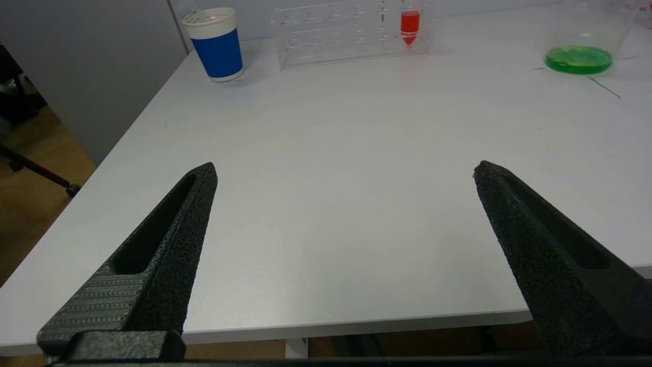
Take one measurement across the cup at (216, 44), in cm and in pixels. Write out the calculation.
Physical size ≈ 6.6 cm
Endpoints: (195, 48), (238, 42)
Size in pixels = sqrt((238 - 195)^2 + (48 - 42)^2) = 43 px
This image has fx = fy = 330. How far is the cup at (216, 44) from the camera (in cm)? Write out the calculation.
Distance from the camera = focal length * physical size / size in pixels = 330 * 6.6 / 43 = 50.7 cm
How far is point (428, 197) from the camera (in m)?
0.287
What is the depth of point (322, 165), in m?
0.337
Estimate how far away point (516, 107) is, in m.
0.374
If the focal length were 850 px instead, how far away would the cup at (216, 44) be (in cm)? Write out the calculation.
Distance from the camera = focal length * physical size / size in pixels = 850 * 6.6 / 43 = 130.5 cm
